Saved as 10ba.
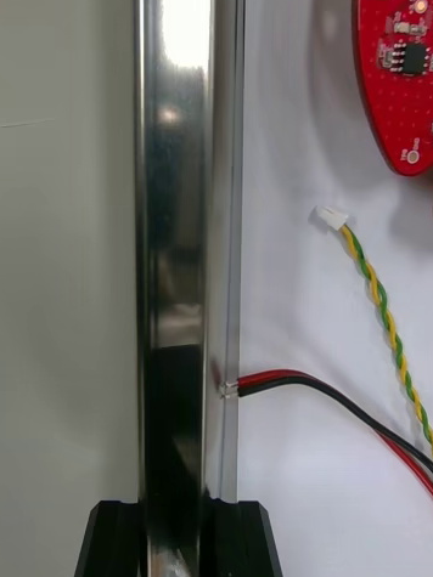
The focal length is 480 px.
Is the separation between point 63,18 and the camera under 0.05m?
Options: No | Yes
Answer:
No
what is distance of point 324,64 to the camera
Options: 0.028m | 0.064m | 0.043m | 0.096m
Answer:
0.096m
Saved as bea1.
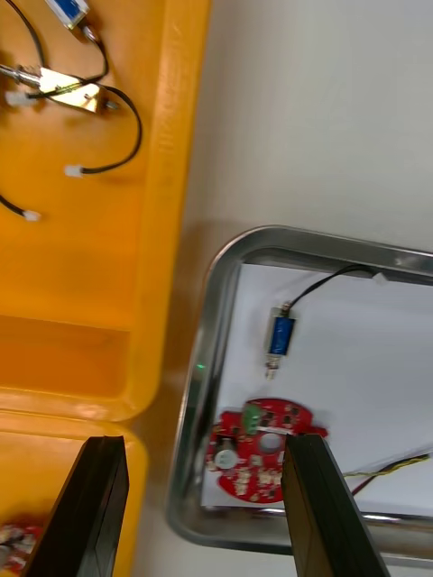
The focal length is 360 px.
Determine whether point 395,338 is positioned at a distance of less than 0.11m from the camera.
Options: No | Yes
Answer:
No
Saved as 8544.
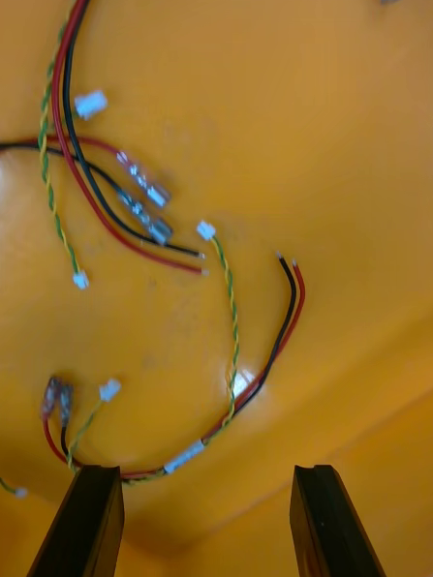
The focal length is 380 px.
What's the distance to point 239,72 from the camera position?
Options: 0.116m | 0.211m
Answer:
0.116m
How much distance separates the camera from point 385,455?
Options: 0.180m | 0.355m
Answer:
0.180m
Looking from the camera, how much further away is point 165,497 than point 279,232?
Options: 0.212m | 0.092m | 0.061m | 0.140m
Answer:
0.061m
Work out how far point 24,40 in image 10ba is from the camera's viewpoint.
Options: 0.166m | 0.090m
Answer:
0.090m
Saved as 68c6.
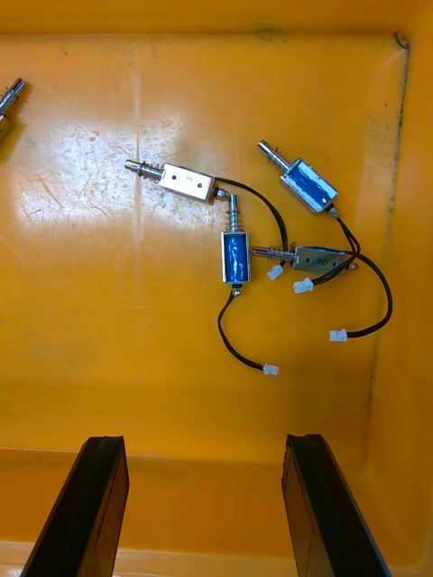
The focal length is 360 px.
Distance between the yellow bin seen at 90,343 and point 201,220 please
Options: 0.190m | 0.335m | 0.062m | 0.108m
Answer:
0.108m
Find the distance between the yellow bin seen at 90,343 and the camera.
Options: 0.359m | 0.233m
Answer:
0.233m
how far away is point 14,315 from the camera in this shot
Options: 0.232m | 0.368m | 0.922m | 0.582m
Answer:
0.232m
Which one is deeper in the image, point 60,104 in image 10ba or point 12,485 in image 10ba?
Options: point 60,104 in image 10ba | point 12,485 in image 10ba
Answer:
point 12,485 in image 10ba
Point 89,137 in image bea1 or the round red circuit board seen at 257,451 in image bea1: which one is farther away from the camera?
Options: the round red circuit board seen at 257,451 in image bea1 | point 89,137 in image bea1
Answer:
the round red circuit board seen at 257,451 in image bea1
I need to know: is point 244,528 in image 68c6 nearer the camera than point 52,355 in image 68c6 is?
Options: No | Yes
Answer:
Yes
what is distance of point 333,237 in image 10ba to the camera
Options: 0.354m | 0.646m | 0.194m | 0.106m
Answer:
0.106m
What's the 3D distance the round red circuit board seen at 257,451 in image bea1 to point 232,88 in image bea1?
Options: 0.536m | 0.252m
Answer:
0.252m
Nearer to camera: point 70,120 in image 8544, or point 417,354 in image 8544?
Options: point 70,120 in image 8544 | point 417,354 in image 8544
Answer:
point 70,120 in image 8544
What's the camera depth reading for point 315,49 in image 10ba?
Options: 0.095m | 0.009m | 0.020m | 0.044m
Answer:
0.095m
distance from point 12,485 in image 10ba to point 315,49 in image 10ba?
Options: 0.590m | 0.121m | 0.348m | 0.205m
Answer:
0.121m
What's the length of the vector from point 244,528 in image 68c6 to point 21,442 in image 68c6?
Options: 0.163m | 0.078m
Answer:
0.163m
